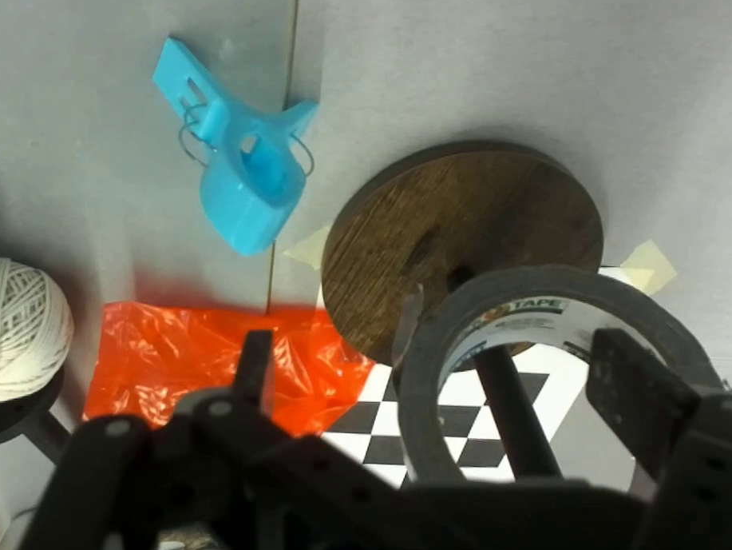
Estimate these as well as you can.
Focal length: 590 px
<question>What's the difference between how far the surface at (562,241) is and how far the blue clip at (241,199) is from the camera? Tell me briefly.</question>
<answer>About 16.2 cm.</answer>
<question>How much distance separates the camera from the red bag at (203,352)? Tell me briefly.</question>
<answer>Looks like 36.0 cm.</answer>
<question>Estimate the distance between the camera and the surface at (428,403). Tell me briefly.</question>
<answer>19.7 cm, roughly.</answer>
<question>Find the distance between the surface at (635,238) and the red bag at (203,352). Tell me briefly.</question>
<answer>Around 27.8 cm, point to point.</answer>
<question>Please tell me the depth of the surface at (559,344) as seen from the camera. Tell me briefly.</question>
<answer>24.4 cm or so.</answer>
<question>Range to the surface at (377,220)? Tell me briefly.</question>
<answer>About 33.4 cm.</answer>
<question>In this picture, how far from the camera is the surface at (644,519)? Tell me briefly.</question>
<answer>8.2 cm from the camera.</answer>
<question>As seen in the photo, which lies farther from the camera: the surface at (510,389) or the surface at (635,238)? Answer in a sentence.</question>
<answer>The surface at (635,238) is the farther one.</answer>
